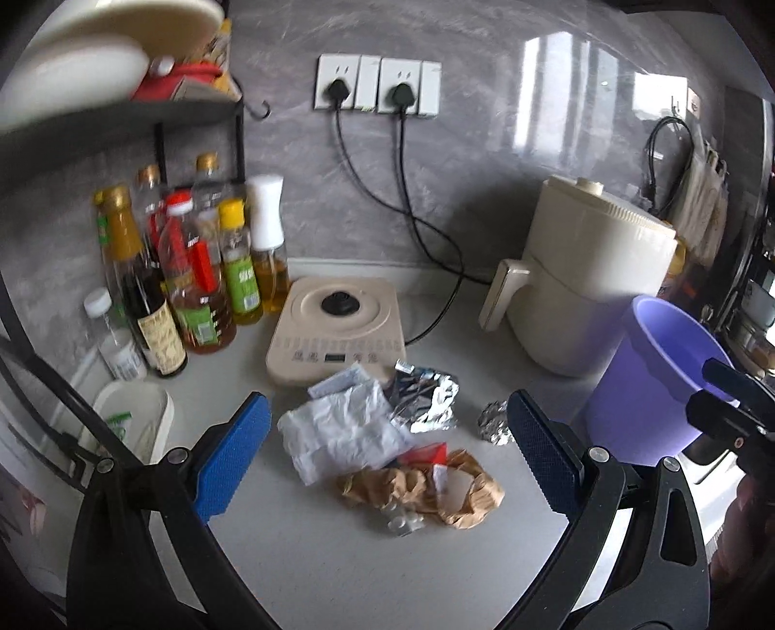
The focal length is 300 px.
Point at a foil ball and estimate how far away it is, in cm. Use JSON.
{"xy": [493, 421], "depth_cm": 28.2}
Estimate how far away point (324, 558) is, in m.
0.18
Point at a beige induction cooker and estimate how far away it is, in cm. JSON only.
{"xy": [338, 330], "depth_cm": 39.2}
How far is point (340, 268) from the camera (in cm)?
49.9
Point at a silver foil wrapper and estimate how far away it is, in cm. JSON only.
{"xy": [424, 399], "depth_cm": 29.9}
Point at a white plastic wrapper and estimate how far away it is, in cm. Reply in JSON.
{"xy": [344, 431], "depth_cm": 25.6}
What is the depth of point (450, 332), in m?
0.45
